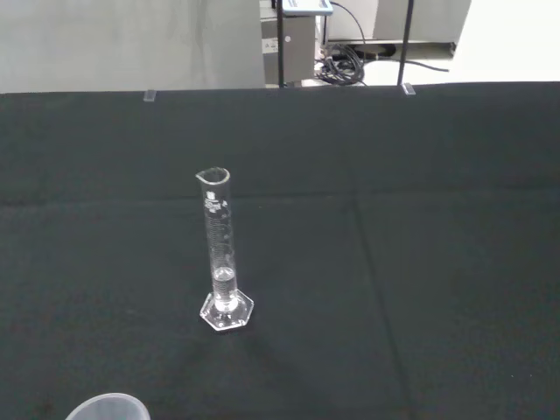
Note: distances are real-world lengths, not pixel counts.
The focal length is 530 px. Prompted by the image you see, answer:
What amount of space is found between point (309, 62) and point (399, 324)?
1.795m

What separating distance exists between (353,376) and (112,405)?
9.96 inches

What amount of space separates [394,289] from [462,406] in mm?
159

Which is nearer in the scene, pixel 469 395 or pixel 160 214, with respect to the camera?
pixel 469 395

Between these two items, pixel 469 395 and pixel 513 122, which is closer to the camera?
pixel 469 395

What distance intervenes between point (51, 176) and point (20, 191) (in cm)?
4.9

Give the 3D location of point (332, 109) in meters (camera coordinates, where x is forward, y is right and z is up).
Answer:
(0.985, 0.093, 0.187)

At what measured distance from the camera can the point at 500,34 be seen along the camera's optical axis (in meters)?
1.699

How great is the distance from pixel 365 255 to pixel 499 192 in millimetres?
252

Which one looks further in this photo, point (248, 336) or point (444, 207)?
point (444, 207)

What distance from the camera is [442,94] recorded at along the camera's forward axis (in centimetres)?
103.5

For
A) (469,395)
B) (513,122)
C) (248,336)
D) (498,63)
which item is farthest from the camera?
(498,63)

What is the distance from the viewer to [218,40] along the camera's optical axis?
188.7 cm

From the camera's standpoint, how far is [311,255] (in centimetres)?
69.4

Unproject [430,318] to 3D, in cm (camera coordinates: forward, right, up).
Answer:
(61.9, 17.1, -12.5)

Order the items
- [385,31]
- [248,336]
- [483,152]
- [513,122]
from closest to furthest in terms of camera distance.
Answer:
[248,336]
[483,152]
[513,122]
[385,31]

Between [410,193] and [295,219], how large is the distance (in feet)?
0.602

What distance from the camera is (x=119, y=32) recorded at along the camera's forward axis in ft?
5.836

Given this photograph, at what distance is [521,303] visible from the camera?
640 mm

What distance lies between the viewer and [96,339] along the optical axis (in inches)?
23.33

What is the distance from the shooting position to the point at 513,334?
0.604m

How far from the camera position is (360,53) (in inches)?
106.30

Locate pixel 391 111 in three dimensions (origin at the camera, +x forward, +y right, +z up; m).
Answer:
(0.982, 0.200, 0.183)
